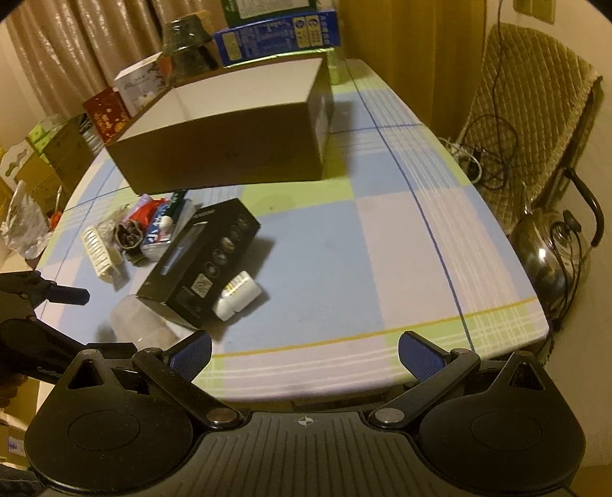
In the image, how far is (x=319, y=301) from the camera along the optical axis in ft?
0.875

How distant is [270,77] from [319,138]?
9.35 inches

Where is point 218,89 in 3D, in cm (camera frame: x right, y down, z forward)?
(-17.9, -36.2, 48.8)

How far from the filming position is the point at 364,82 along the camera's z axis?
556mm

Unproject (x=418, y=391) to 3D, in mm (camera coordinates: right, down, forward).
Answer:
(29, 33, 65)

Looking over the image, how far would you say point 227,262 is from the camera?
0.261 m

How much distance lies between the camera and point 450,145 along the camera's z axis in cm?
81.6

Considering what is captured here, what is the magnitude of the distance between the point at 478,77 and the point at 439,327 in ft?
3.319

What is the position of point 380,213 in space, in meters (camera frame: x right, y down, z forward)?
(0.087, -0.060, 0.320)

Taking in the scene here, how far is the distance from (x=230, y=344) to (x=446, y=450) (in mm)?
237

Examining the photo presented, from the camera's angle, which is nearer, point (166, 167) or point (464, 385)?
point (464, 385)

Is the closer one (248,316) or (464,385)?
(464,385)

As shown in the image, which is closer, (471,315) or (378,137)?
(471,315)

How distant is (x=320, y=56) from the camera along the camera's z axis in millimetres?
412

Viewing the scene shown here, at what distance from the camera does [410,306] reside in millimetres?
247

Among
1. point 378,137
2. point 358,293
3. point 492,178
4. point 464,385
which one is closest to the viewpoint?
point 464,385

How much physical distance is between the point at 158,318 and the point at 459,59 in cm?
108.3

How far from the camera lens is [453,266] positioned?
26.1 centimetres

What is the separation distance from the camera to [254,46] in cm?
49.8

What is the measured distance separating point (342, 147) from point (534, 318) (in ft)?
1.143

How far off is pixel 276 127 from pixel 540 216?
22.34 inches

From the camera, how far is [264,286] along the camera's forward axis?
0.942ft

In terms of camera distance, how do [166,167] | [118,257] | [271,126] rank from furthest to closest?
[166,167], [118,257], [271,126]
